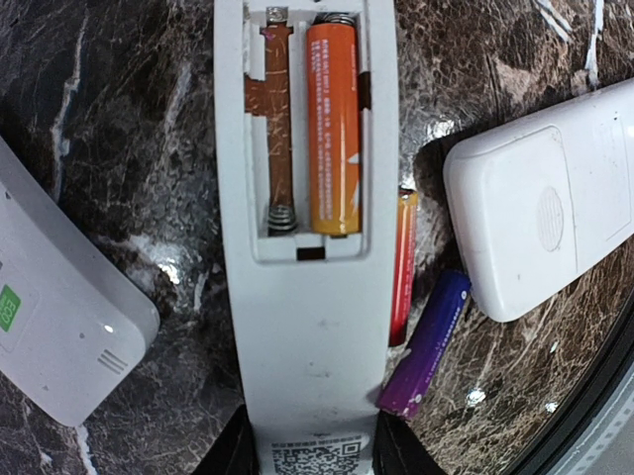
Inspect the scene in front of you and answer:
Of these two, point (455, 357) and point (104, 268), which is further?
point (455, 357)

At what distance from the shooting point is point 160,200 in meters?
0.081

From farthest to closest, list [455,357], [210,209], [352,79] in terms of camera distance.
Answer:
[455,357] > [210,209] > [352,79]

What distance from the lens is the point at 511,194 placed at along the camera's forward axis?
73 millimetres

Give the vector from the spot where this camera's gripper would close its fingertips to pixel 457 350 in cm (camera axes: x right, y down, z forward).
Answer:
(4.8, -1.6, 1.2)

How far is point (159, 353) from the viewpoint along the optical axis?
91 mm

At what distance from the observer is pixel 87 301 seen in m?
0.067

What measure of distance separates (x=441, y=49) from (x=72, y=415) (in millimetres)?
150

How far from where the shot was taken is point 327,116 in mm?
61

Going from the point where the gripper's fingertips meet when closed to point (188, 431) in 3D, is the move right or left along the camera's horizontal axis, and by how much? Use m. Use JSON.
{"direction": "left", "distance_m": 0.044}

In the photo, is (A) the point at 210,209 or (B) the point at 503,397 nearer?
(A) the point at 210,209

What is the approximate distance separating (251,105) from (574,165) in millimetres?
86

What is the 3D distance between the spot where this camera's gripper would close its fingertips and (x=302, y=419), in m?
0.016

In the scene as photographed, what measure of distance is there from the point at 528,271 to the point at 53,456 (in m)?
0.196

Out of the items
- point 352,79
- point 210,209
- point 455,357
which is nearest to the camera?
point 352,79

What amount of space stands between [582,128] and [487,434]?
131mm

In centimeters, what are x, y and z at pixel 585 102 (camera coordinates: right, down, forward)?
(8.3, -4.1, 7.3)

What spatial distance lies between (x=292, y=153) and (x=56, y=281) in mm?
63

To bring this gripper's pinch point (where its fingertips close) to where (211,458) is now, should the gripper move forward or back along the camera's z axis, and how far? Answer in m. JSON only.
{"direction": "back", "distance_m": 0.029}

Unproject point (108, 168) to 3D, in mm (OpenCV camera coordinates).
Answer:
(-52, -18, 77)

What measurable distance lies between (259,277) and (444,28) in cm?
8.3

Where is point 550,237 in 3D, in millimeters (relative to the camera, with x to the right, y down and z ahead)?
(67, 0, 78)

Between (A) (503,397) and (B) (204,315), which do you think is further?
(A) (503,397)

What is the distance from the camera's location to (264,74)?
2.61 inches

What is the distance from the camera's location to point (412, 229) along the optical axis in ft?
0.267

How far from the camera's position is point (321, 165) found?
64 mm

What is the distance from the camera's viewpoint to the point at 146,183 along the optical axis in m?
0.079
